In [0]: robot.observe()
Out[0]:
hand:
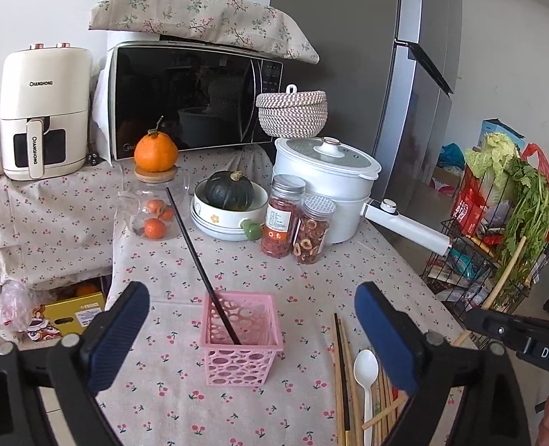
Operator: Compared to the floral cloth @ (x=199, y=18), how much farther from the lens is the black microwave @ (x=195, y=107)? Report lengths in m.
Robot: 0.137
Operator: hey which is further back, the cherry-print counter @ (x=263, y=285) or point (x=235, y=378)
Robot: cherry-print counter @ (x=263, y=285)
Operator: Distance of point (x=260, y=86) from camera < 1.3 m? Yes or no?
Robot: yes
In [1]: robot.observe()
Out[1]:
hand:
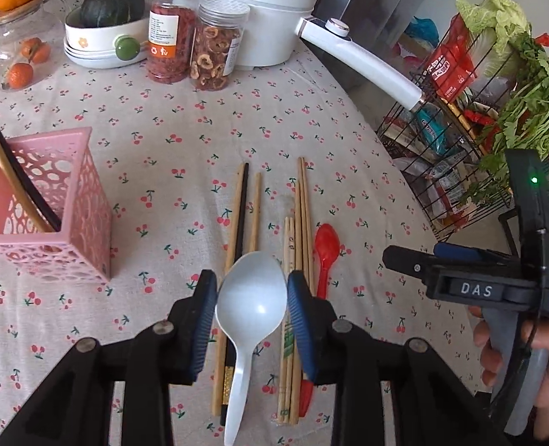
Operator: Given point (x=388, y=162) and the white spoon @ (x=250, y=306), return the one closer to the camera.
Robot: white spoon @ (x=250, y=306)
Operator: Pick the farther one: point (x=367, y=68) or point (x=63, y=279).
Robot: point (x=367, y=68)
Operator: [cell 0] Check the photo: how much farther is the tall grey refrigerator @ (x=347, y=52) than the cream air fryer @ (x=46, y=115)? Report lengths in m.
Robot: 0.310
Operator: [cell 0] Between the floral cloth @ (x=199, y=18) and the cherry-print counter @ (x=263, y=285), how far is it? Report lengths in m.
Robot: 0.536
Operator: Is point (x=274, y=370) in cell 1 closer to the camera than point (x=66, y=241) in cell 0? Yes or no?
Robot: yes
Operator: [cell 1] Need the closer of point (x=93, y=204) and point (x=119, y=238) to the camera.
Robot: point (x=93, y=204)
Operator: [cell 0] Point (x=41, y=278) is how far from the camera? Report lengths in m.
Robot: 0.394
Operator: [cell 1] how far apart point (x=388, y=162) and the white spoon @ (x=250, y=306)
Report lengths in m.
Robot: 0.323
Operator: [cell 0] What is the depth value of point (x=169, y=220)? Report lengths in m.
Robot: 0.511
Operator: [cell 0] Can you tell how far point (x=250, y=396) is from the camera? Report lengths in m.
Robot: 0.256
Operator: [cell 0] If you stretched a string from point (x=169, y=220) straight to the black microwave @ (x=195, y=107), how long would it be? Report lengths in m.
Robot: 0.263
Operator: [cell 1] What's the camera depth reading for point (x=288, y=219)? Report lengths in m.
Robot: 0.256
